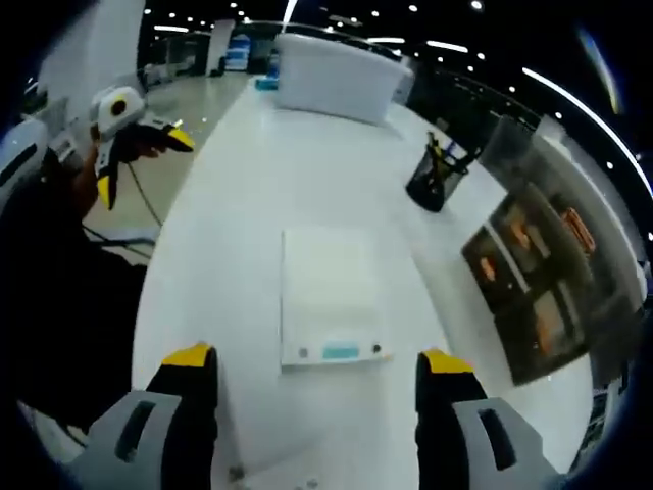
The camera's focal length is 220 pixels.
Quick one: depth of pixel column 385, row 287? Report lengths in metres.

Maybe 0.221 m.

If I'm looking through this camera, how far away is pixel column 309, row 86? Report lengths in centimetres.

That's 48.6 cm.

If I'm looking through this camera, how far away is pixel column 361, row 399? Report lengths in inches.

The camera is 5.7 in from pixel column 361, row 399.

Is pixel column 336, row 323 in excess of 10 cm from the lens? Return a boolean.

True

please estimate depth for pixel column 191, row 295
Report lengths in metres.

Somewhere near 0.166 m.

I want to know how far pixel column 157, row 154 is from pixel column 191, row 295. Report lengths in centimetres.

Approximately 25.5 cm.

